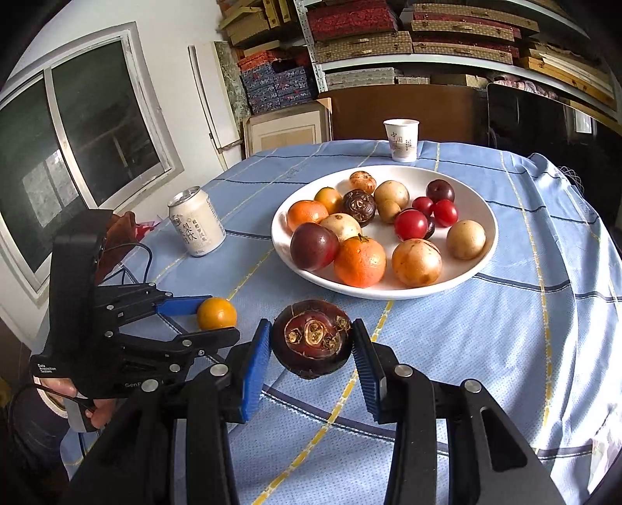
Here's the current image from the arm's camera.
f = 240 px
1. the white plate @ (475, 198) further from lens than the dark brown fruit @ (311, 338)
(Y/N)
Y
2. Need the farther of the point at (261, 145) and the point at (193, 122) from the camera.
The point at (261, 145)
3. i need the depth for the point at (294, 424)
139mm
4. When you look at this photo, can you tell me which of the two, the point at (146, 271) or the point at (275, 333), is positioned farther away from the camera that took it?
The point at (146, 271)
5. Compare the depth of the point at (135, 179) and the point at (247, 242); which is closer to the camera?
The point at (247, 242)
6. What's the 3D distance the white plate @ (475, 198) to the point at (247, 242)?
306mm
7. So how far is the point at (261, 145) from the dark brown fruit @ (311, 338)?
1587mm
